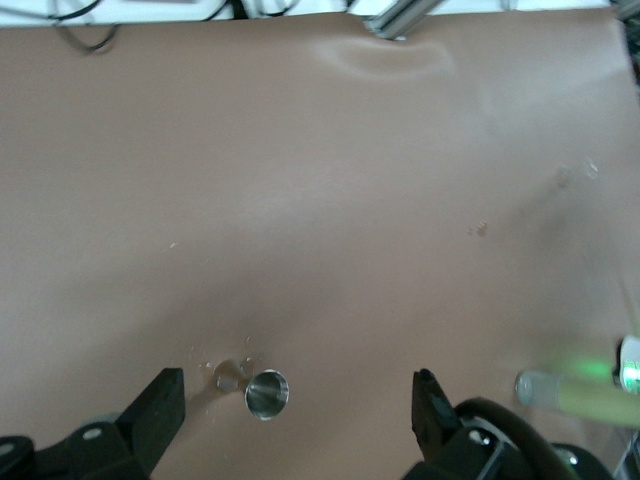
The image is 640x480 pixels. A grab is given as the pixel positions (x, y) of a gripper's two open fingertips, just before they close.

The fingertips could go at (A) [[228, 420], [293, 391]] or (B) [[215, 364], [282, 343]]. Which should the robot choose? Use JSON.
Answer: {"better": "A", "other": "misses"}

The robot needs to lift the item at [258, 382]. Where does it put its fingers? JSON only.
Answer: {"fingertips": [[245, 421], [273, 361]]}

